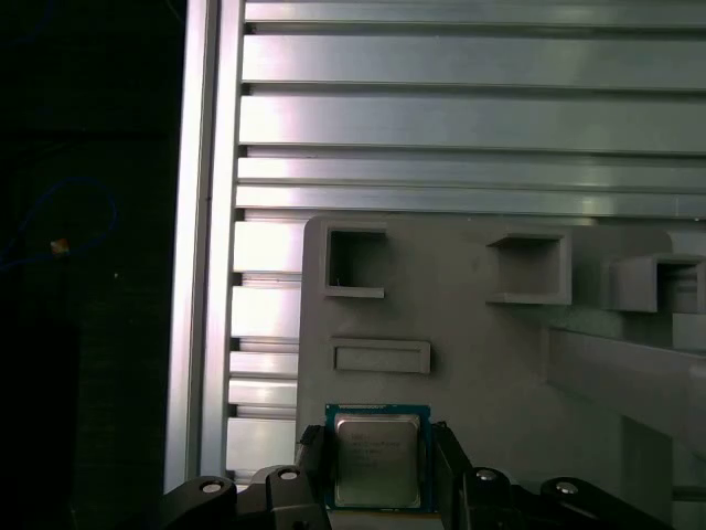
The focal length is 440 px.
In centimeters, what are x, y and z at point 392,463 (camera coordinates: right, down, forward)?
(1.3, 6.5, 14.6)

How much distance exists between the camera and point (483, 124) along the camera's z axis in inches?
10.57

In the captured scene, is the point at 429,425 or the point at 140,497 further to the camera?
the point at 140,497

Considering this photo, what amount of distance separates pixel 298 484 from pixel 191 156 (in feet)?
0.746

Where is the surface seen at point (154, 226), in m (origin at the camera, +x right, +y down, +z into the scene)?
(-0.525, -0.115, 1.148)

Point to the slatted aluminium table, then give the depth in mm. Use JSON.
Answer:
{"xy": [441, 109], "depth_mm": 270}

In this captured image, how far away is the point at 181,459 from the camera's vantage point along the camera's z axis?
26.3 centimetres

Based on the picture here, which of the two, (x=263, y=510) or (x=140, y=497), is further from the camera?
(x=140, y=497)

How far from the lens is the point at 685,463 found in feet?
0.834

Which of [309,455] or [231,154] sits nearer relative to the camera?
[309,455]

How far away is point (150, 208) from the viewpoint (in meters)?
1.151

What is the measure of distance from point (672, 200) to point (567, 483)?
0.769ft

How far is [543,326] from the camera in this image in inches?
10.01

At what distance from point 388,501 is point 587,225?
8.14 inches

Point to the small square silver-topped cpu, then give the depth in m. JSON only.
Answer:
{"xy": [376, 469], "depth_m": 0.146}

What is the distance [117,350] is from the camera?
44.57 inches

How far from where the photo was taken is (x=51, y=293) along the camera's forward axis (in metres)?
1.144

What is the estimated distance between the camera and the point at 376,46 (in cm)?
27.3

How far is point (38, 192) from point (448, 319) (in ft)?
4.265

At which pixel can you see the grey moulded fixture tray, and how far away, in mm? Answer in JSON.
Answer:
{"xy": [496, 364], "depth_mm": 254}
